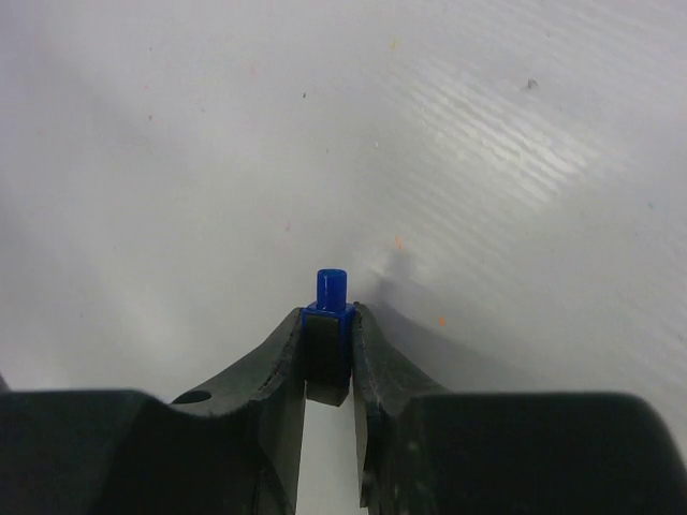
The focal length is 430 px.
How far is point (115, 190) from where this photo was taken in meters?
0.23

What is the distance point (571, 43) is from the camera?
0.11m

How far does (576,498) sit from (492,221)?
108 millimetres

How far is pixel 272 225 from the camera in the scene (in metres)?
0.17

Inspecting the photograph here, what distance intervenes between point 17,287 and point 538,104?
0.35m

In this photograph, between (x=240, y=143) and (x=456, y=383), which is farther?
(x=240, y=143)

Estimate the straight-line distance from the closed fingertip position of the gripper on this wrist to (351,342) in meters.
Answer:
0.03

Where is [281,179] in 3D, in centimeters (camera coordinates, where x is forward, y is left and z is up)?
(16.9, 2.5, 3.2)

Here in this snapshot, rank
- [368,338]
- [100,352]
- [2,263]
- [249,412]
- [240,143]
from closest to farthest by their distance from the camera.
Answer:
1. [249,412]
2. [368,338]
3. [240,143]
4. [100,352]
5. [2,263]

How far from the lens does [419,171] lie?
0.458 ft

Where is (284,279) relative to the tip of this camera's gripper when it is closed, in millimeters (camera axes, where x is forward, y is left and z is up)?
(24, 19, 12)

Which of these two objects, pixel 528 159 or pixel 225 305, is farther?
pixel 225 305

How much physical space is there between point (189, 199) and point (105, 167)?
0.230ft

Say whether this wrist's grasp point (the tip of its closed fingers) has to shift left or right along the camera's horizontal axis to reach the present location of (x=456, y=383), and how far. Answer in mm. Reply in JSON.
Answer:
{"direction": "right", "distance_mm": 42}

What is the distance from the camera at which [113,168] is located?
22.6 centimetres

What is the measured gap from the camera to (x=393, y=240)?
0.15m

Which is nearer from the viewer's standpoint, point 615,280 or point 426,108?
point 615,280

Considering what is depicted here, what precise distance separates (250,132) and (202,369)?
0.11 metres

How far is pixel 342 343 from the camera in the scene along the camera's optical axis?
119 millimetres

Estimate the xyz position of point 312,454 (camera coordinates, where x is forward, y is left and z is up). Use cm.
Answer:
(17.5, 1.3, -8.0)

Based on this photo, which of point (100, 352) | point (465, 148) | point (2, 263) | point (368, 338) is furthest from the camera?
point (2, 263)

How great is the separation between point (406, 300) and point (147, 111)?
0.16 meters

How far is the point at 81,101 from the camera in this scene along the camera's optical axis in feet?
0.78

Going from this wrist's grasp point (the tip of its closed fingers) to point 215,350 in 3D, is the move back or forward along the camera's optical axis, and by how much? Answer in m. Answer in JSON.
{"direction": "forward", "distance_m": 0.050}

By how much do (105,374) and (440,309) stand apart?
21.2 cm

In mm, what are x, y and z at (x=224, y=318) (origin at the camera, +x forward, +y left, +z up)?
(193, 55, -26)

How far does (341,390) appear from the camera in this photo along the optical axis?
0.12 meters
